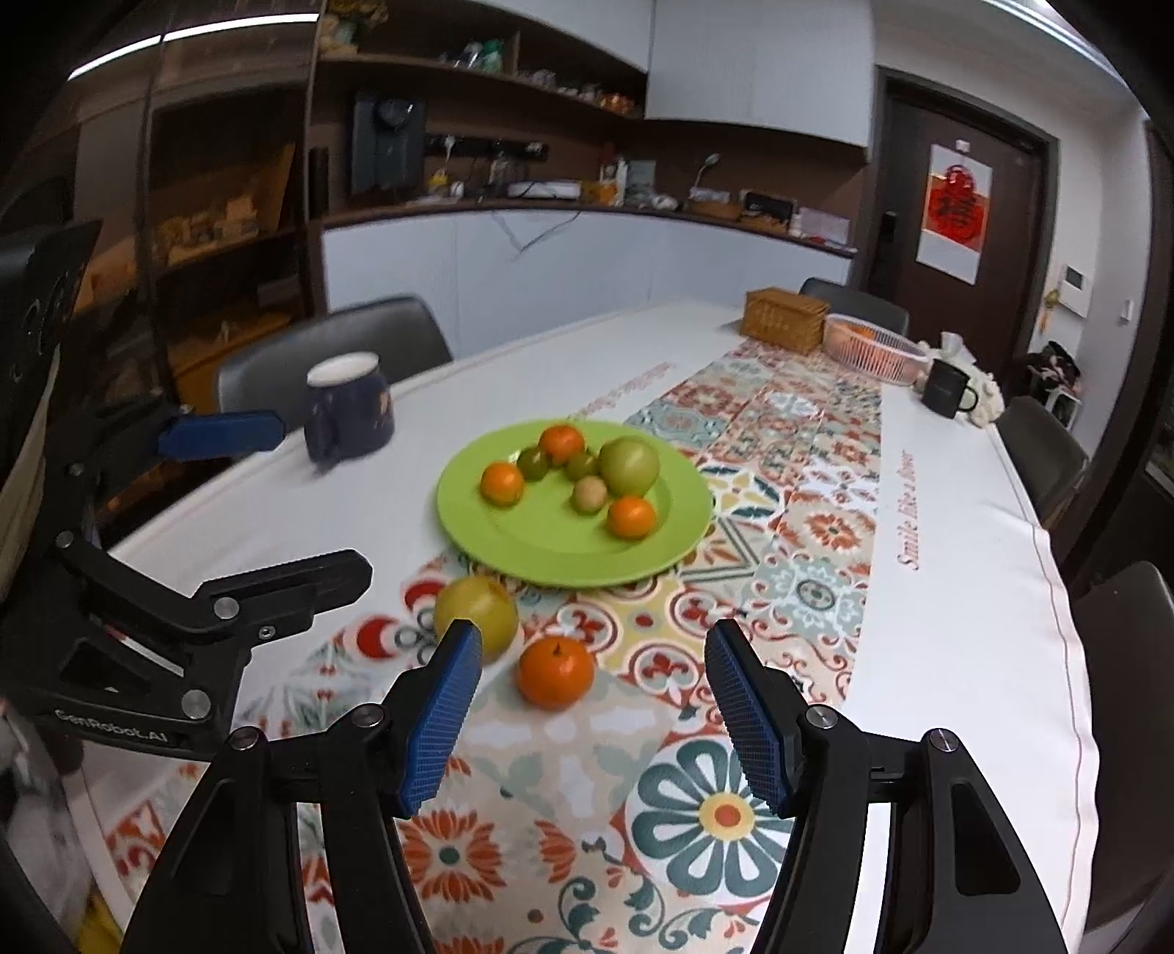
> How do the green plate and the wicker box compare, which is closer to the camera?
The green plate
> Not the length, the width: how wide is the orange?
40 mm
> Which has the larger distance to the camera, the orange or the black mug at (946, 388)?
The black mug
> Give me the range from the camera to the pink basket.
736 mm
